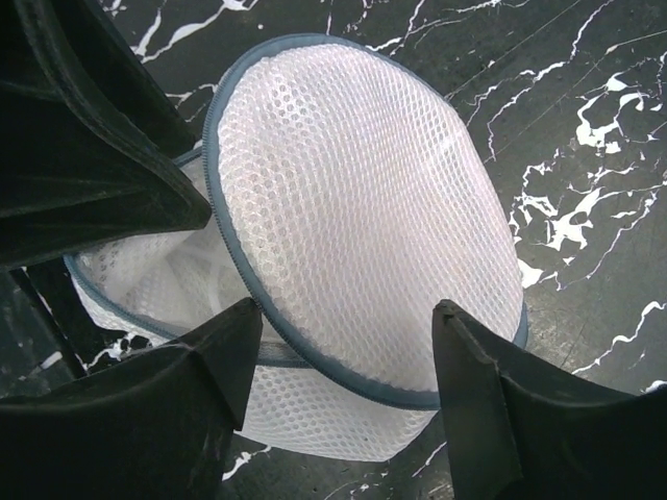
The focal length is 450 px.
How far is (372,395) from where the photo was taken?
14.4 cm

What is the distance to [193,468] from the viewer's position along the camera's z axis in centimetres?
8.9

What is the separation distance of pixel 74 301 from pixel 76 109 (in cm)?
21.0

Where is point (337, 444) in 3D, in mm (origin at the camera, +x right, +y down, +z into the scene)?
(2, 84, 195)

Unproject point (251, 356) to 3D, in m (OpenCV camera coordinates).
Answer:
(-0.023, 0.031, 0.132)

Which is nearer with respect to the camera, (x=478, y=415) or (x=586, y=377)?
(x=478, y=415)

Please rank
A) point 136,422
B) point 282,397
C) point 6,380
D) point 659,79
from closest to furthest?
1. point 136,422
2. point 282,397
3. point 659,79
4. point 6,380

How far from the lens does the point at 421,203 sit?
193 mm

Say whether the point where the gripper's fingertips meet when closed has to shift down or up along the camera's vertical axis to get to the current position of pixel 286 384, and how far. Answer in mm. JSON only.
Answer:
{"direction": "down", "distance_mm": 37}

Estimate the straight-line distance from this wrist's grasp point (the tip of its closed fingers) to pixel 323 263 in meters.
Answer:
0.016

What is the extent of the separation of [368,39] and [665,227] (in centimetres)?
19.0

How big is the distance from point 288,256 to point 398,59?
6.44 inches

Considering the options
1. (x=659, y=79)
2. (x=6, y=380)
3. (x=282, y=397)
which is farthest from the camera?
(x=6, y=380)

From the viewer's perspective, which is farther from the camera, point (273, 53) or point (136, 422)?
point (273, 53)

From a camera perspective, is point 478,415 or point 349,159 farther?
point 349,159

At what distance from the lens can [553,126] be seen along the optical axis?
0.234m

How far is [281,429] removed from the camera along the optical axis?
0.201 metres

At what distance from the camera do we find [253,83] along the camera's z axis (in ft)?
0.505

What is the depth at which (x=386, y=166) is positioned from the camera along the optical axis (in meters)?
0.183

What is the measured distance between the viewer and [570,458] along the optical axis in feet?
0.169

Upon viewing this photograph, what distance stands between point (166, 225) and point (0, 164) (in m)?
0.055

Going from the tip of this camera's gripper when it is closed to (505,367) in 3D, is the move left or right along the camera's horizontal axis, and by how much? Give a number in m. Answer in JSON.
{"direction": "right", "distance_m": 0.029}

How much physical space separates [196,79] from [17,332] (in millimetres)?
194

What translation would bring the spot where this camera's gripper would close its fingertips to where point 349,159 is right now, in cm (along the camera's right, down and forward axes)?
(0.3, -5.3, 1.9)

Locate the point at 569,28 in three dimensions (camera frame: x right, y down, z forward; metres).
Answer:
(0.128, -0.120, 0.234)

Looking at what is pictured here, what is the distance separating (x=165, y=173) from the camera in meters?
0.150

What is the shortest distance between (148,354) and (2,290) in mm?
267
